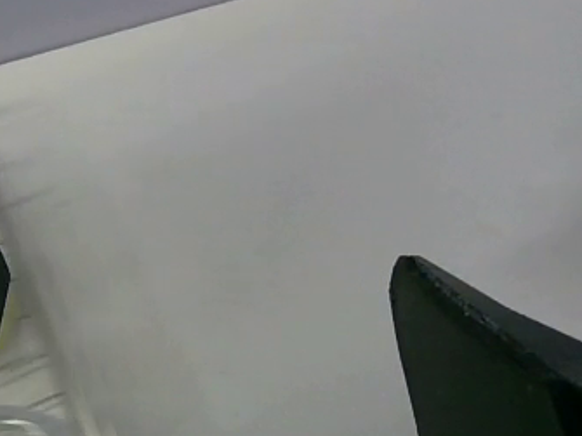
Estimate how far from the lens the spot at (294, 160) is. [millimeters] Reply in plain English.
About 588 millimetres.
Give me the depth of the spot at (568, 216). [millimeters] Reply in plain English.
It's about 625 millimetres away.
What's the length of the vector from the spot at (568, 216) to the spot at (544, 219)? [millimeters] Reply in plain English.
The distance is about 25 millimetres.
